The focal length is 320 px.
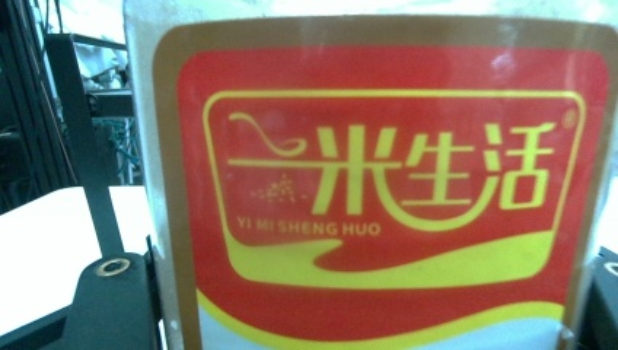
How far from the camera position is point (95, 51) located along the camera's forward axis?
217.4cm

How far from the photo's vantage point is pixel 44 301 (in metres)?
0.294

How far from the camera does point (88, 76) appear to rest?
2174 millimetres

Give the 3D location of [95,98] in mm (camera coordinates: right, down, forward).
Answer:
(-122, -44, 179)

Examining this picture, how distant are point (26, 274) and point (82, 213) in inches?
5.19

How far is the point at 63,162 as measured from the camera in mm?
1049

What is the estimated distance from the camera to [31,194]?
1048mm

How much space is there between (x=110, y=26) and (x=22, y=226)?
2416mm

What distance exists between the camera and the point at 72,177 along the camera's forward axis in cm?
108.3

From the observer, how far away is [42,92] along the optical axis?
3.204ft

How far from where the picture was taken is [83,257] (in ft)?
1.170

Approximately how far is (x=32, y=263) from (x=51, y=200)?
0.185 m

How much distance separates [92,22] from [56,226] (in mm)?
2420

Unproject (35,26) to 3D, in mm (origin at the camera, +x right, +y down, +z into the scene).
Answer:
(-826, -448, 951)

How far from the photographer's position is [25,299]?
0.298 meters

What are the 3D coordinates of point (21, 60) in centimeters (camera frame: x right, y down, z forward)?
(-86.1, -34.2, 94.1)
